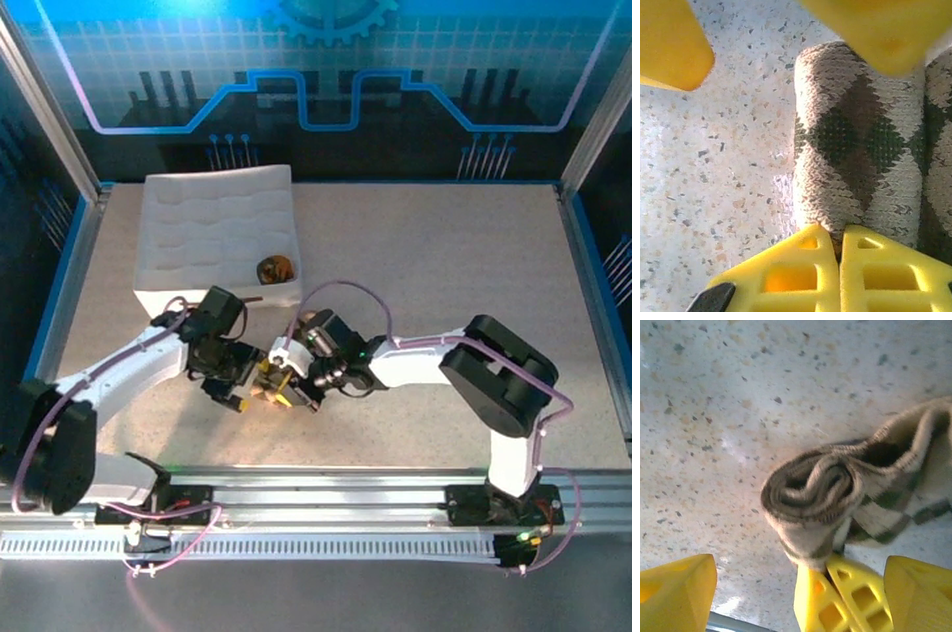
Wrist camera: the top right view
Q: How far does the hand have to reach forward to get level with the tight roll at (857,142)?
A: Around 0.9 cm
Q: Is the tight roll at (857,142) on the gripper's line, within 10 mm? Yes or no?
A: No
